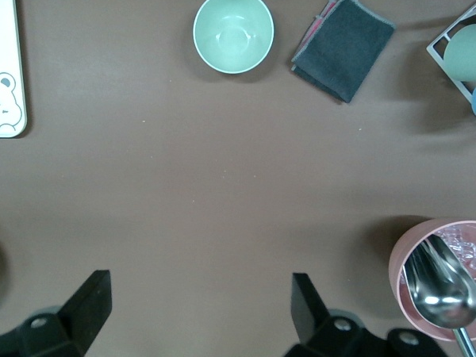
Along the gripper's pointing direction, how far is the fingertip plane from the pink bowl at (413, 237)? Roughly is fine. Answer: 30 centimeters.
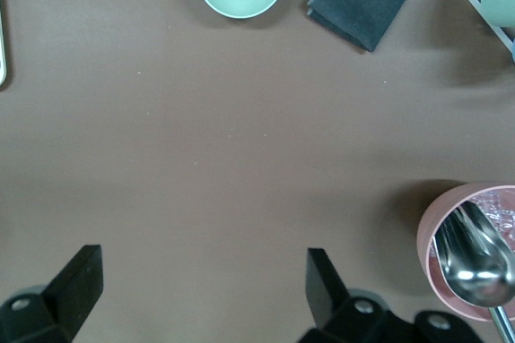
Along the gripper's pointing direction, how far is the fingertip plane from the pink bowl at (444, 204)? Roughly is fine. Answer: 30 centimeters.
